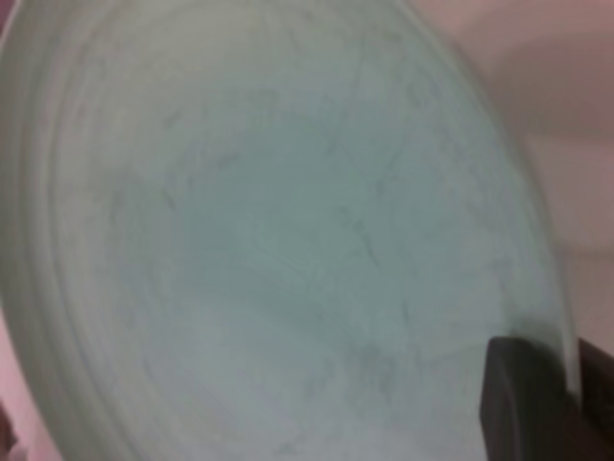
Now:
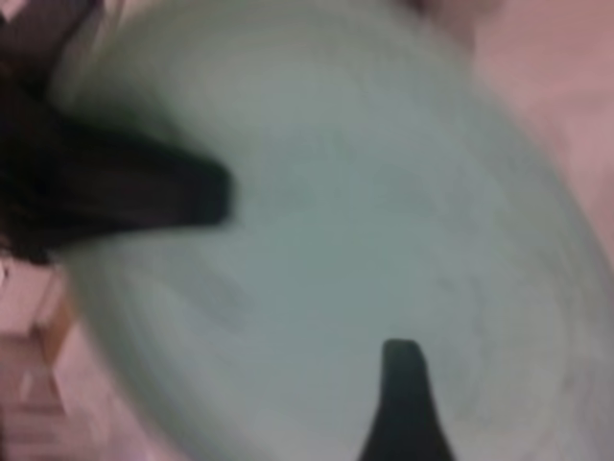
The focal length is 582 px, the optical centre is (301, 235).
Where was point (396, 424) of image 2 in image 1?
on the gripper
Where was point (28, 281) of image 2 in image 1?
out of view
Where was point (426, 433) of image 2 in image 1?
on the gripper
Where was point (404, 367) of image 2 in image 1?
on the gripper
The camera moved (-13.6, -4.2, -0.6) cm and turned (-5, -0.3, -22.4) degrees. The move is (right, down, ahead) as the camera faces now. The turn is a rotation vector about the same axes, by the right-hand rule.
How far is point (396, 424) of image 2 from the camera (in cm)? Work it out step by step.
Same point in image 1: it moves with the camera, so can't triangulate
Depth ≈ 9.1 cm
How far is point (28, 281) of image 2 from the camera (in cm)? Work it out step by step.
Same point in image 1: out of view, so can't triangulate
Depth ≈ 71.6 cm
